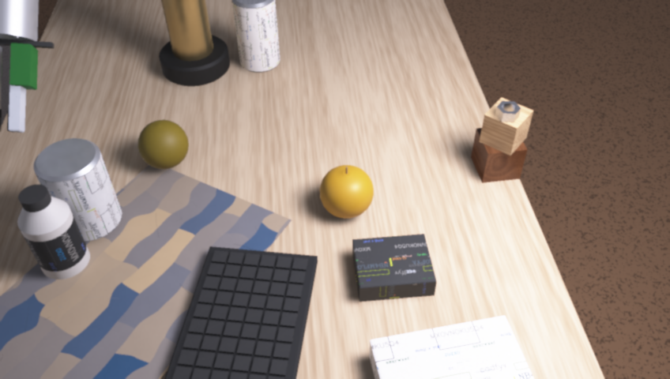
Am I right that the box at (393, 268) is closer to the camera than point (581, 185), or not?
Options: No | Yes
Yes
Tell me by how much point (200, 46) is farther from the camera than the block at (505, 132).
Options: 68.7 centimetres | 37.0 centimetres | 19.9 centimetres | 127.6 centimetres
19.9 centimetres
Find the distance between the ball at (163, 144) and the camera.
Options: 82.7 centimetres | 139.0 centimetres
82.7 centimetres
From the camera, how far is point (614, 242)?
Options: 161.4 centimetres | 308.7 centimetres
161.4 centimetres
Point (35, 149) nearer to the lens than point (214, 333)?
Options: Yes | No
No
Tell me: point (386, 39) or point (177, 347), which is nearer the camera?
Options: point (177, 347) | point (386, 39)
point (177, 347)
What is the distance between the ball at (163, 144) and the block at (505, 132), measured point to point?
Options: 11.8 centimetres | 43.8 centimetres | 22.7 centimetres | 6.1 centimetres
43.8 centimetres
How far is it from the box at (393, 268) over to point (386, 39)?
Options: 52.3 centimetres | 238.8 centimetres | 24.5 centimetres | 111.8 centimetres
52.3 centimetres
